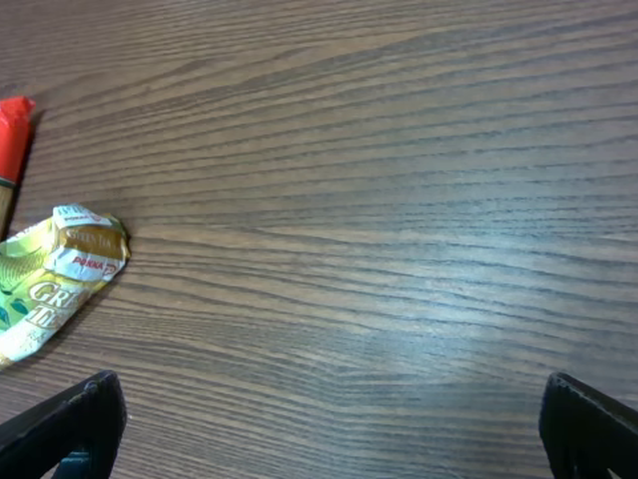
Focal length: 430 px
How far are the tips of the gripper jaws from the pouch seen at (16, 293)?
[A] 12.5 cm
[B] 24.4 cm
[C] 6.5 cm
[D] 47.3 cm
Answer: B
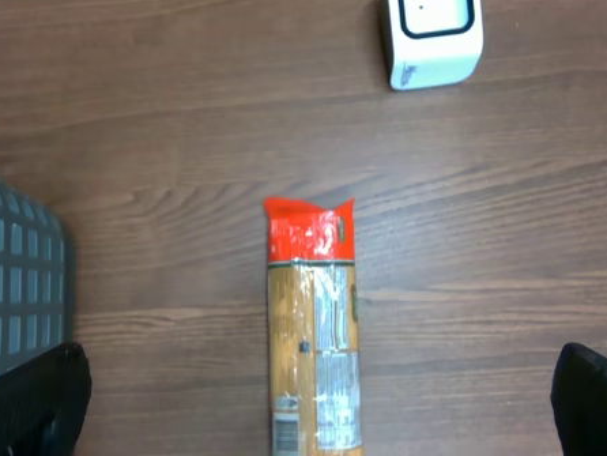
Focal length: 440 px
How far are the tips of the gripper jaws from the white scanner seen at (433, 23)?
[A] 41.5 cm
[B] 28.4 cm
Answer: A
